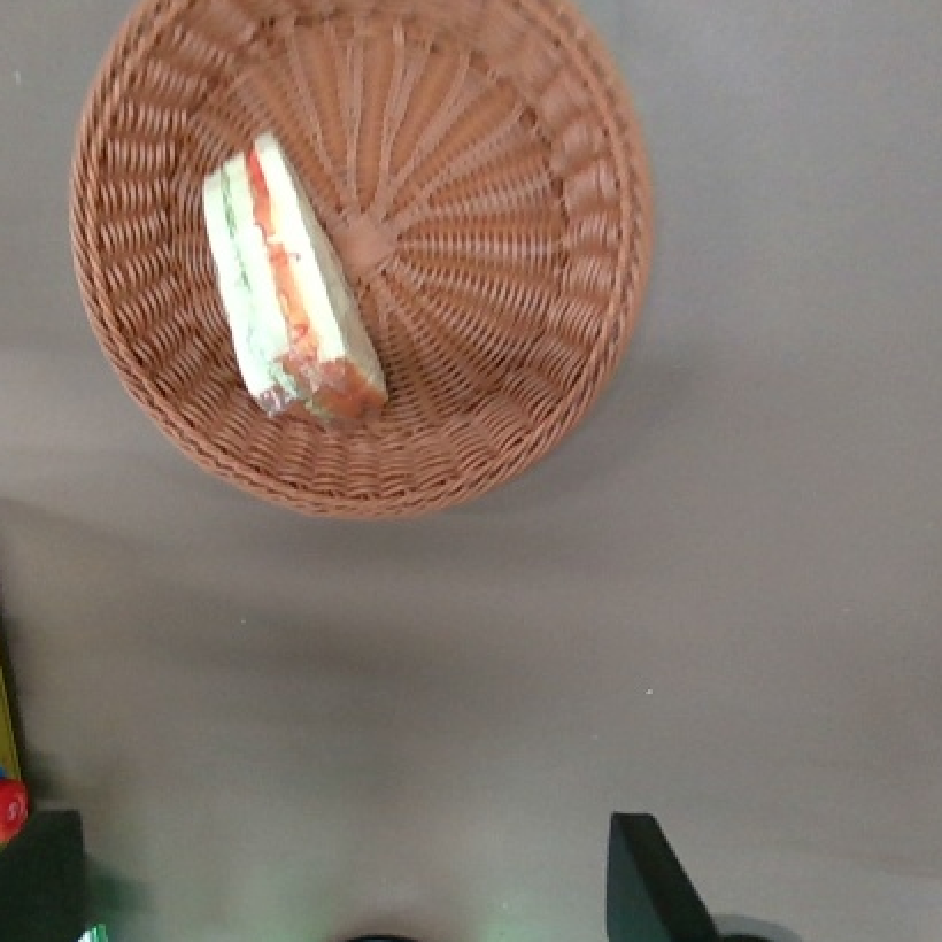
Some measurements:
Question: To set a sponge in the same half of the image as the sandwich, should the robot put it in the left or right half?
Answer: Left

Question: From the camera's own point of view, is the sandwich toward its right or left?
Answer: Left

